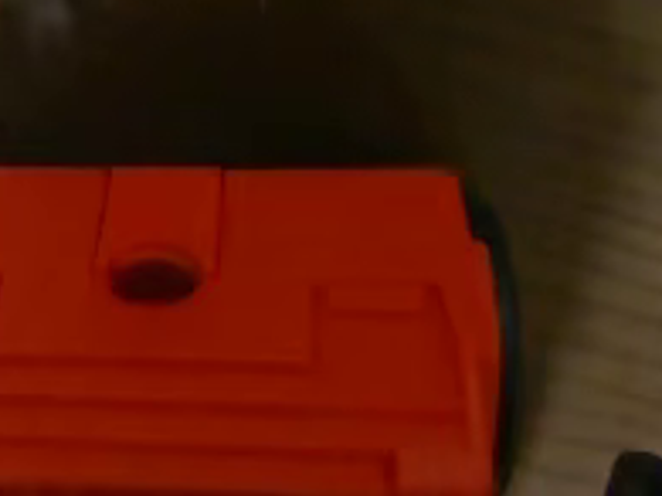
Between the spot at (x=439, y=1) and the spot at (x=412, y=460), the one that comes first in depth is the spot at (x=412, y=460).
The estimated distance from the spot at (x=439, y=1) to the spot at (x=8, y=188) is 5cm.
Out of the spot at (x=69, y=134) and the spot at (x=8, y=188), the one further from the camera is the spot at (x=69, y=134).
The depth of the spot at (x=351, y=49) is 11cm.
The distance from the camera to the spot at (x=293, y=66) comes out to 12cm.
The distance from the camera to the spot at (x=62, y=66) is 11cm.
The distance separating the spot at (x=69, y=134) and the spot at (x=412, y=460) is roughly 6cm.
